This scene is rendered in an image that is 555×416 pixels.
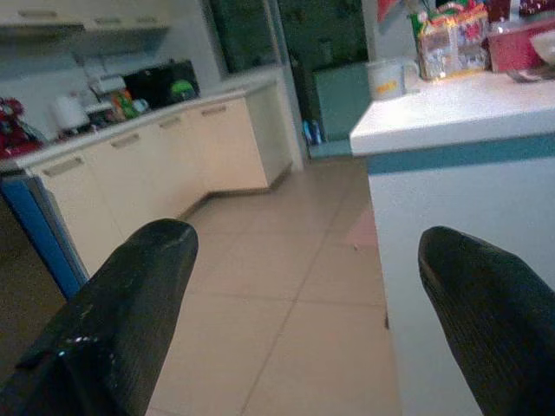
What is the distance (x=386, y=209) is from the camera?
610 millimetres

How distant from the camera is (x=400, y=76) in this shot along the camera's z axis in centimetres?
74.6

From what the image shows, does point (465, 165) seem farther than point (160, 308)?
Yes

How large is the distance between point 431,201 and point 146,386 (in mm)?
575

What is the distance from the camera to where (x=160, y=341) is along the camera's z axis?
0.08 meters

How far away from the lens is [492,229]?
1.847 feet

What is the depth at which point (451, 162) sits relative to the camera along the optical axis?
535 mm

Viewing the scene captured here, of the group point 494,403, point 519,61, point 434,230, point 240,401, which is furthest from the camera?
point 240,401

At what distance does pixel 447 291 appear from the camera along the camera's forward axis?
3.33 inches

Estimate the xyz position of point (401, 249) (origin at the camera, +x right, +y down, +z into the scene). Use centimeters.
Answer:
(21.9, 7.6, 63.6)

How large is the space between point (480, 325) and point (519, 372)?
11mm

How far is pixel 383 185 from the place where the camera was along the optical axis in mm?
590

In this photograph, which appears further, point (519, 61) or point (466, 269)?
point (519, 61)

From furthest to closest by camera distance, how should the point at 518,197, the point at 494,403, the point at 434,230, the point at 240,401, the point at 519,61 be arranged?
1. the point at 240,401
2. the point at 519,61
3. the point at 518,197
4. the point at 434,230
5. the point at 494,403

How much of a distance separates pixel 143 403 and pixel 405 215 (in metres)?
0.58

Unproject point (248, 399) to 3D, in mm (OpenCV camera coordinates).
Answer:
(-96, 576, 1048)

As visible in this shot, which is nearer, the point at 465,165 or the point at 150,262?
the point at 150,262

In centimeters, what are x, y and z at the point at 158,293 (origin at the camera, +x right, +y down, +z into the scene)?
(-2.6, 1.8, 7.5)

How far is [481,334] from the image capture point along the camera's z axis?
71 millimetres

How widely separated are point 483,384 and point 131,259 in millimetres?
77

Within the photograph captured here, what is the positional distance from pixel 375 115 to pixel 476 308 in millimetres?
624

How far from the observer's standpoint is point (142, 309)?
0.07m

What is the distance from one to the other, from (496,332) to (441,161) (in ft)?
1.72
